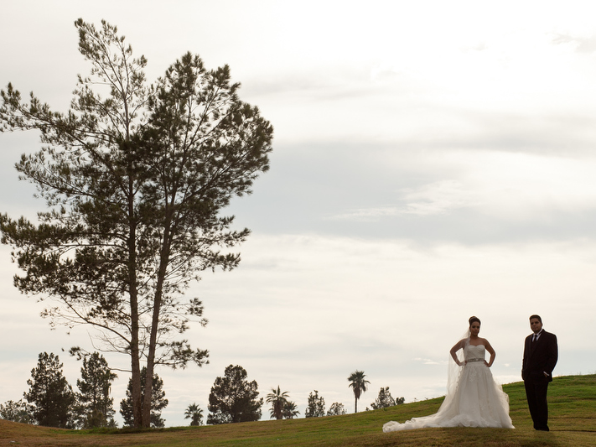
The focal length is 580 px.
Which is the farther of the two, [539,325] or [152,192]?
[152,192]

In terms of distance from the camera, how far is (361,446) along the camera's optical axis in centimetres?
1329

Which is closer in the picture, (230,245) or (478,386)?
(478,386)

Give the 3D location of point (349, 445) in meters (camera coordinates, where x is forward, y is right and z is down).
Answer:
(13.68, 1.20, 5.24)

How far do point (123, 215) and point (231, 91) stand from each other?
31.5 feet

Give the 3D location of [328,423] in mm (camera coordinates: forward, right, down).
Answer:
(25501, 1322, 8766)

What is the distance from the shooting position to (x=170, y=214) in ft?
98.9

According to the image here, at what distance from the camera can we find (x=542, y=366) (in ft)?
44.4

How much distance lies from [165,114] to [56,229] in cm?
806

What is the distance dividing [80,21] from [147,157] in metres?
9.50

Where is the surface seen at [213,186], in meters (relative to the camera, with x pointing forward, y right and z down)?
(32.19, -4.70, -2.05)

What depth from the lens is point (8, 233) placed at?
2779 centimetres

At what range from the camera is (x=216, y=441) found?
65.0 ft

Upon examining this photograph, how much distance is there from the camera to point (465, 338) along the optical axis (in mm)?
14576

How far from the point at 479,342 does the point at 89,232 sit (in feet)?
69.9

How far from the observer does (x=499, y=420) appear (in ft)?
45.3

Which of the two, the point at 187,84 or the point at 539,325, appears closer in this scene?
the point at 539,325

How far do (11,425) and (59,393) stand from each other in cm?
5345

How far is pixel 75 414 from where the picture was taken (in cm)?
7965

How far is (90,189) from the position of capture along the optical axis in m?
30.0

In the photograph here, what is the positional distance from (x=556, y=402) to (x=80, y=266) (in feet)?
74.0
